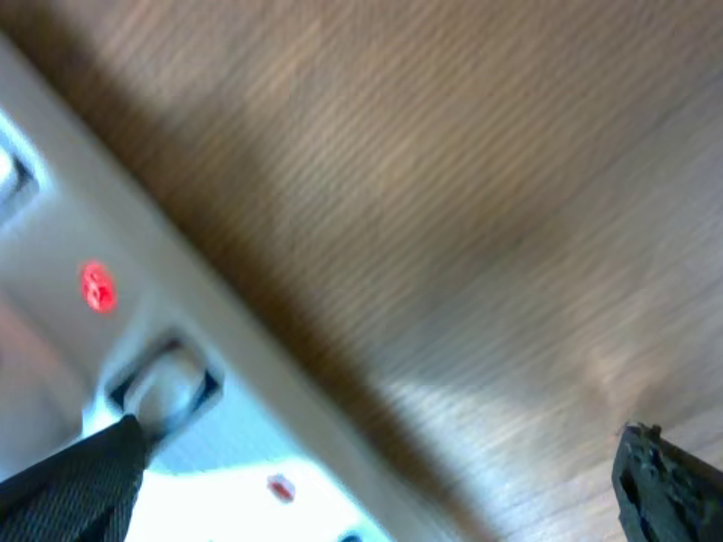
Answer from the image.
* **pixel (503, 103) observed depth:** 3 inches
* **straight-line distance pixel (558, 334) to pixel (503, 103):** 2 inches
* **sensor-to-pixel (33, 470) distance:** 3 inches
